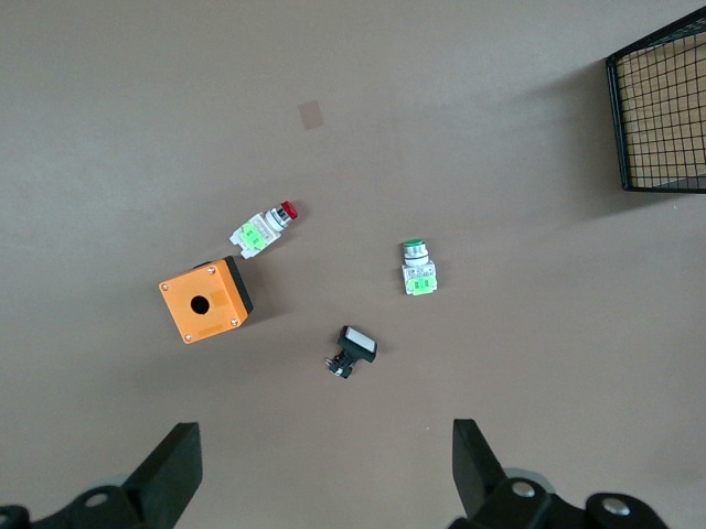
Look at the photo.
Side to side, the width of the orange box is about 88 millimetres.
The orange box is at a depth of 476 millimetres.
